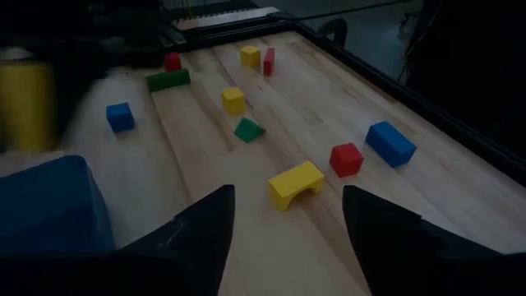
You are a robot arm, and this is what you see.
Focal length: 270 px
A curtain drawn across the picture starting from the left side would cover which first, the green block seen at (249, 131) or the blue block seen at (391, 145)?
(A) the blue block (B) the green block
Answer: B
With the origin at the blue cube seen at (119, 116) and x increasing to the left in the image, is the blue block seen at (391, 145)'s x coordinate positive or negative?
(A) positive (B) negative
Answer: B
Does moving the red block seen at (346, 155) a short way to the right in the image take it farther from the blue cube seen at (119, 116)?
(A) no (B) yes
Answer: B
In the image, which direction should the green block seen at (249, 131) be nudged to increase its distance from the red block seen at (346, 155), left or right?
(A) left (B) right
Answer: A
